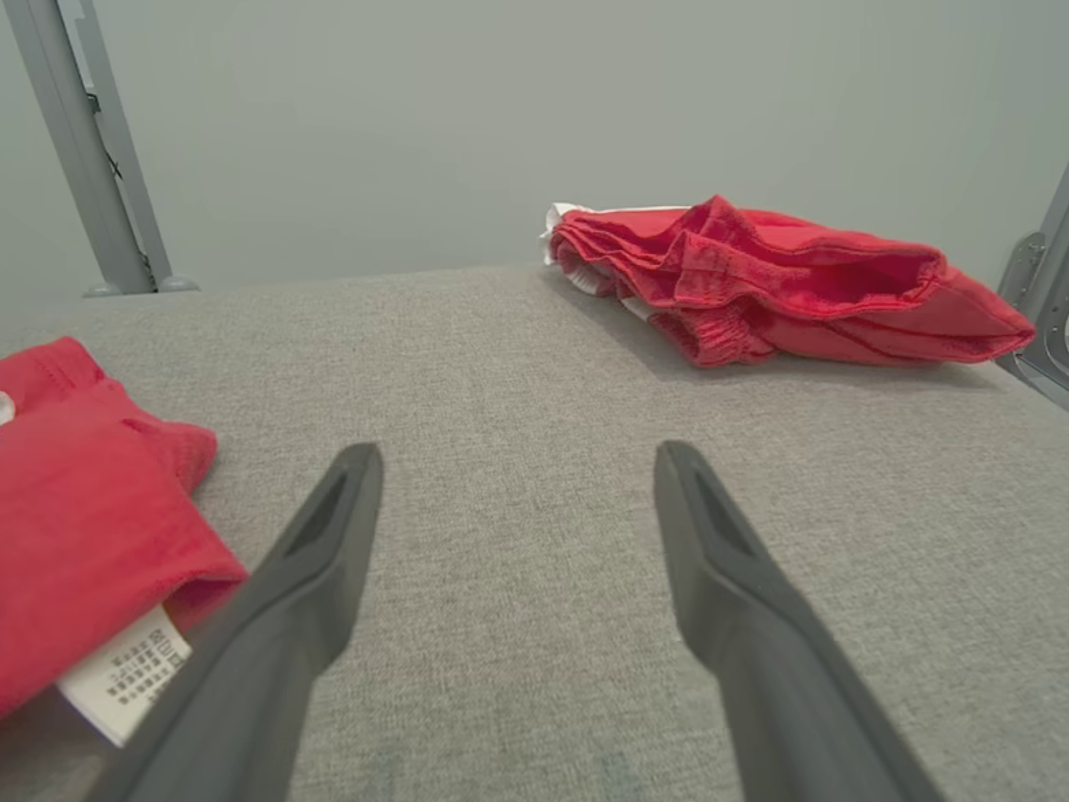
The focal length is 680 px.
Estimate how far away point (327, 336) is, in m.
0.30
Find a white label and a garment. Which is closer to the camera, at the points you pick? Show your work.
White label: at (114, 685), depth ≈ 13.4 cm
Garment: at (752, 282), depth ≈ 23.9 cm
Compare the depths: 13.4 < 23.9
Closer to the camera: white label
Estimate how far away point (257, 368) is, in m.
0.27
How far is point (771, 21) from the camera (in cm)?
61.7
